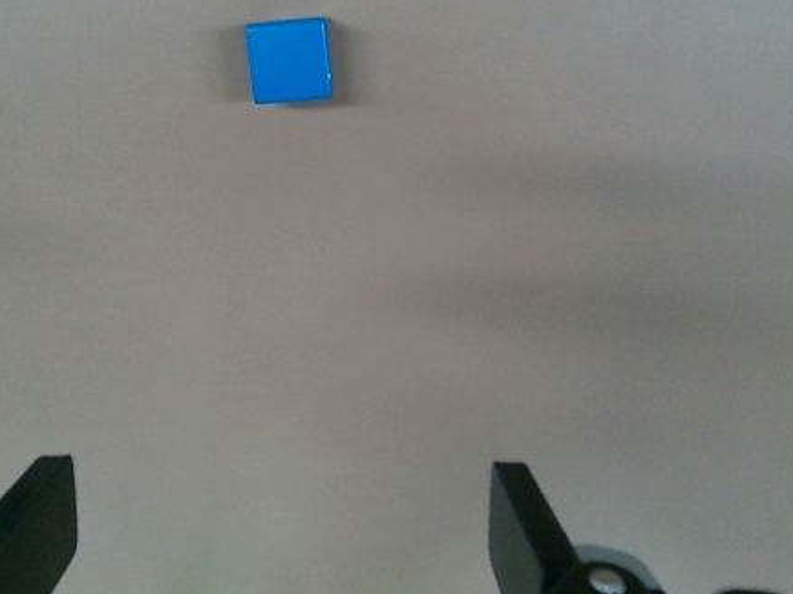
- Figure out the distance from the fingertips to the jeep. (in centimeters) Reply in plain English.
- No jeep in view, so I can't say.
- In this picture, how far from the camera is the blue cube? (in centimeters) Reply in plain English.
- Maybe 44.0 cm.
